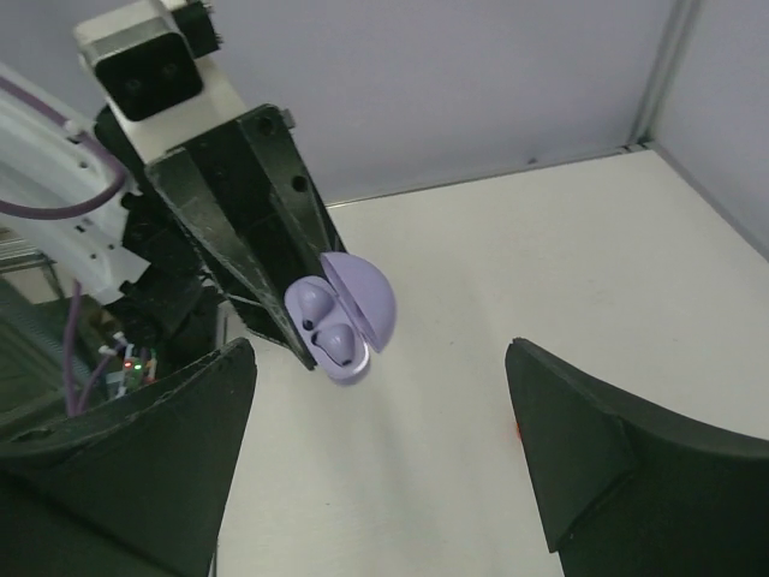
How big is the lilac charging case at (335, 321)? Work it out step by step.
Actual size ≈ 4.2 cm
Edge pixels: (309, 348), (382, 275)
Apparent size = √((382 − 309)² + (348 − 275)²) = 103 px
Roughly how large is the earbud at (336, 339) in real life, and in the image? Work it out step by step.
Actual size ≈ 1.5 cm
Edge pixels: (324, 329), (354, 354)
Apparent size = √((354 − 324)² + (354 − 329)²) = 39 px
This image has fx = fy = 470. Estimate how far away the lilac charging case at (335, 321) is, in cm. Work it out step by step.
Distance from the camera = focal length × actual size / apparent size = 470 × 4.2 / 103 = 19.2 cm
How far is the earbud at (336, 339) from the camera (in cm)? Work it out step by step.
Distance from the camera = focal length × actual size / apparent size = 470 × 1.5 / 39 = 18.1 cm
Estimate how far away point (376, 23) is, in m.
0.629
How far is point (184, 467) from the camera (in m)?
0.096
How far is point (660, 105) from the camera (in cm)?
76.7
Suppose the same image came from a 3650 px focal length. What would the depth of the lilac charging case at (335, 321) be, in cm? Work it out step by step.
Distance from the camera = focal length × actual size / apparent size = 3650 × 4.2 / 103 = 148.8 cm
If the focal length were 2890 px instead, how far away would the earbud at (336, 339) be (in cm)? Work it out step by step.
Distance from the camera = focal length × actual size / apparent size = 2890 × 1.5 / 39 = 111.2 cm
